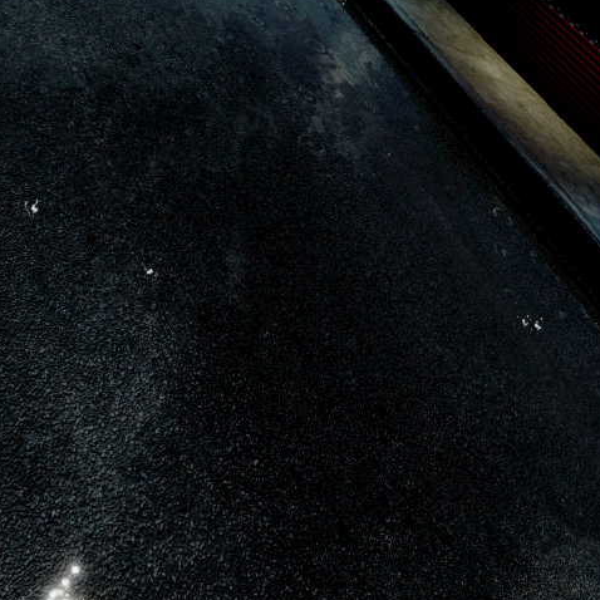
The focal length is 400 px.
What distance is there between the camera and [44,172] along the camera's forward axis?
2.13m

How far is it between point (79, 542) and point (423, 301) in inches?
95.3

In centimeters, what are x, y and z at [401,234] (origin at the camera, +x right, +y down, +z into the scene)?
(82, -53, 329)

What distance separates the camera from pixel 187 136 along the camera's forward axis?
2.82 meters

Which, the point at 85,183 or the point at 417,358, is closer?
the point at 85,183

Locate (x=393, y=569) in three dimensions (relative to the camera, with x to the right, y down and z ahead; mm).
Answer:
(411, 1192, 1735)

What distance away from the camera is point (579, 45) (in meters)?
7.14

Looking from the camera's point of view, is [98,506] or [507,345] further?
[507,345]

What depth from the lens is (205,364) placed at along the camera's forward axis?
190cm

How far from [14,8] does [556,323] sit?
4.81 m

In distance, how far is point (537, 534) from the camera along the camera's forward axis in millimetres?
2181

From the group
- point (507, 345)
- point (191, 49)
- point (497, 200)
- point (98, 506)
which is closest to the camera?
point (98, 506)

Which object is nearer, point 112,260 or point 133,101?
point 112,260

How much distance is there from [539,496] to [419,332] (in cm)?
118

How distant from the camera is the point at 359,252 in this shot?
2.91 metres

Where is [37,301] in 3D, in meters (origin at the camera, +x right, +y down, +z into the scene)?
(-1.14, 0.01, 1.73)

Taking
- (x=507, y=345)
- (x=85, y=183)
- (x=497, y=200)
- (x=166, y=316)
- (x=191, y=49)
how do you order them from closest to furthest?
(x=166, y=316), (x=85, y=183), (x=507, y=345), (x=191, y=49), (x=497, y=200)

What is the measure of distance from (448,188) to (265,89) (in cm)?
203

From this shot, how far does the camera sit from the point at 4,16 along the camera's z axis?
2.69 meters

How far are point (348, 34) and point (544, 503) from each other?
5.72m

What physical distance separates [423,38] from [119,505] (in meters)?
6.74

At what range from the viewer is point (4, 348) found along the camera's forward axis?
1.57 meters

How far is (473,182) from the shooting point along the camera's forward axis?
4519mm
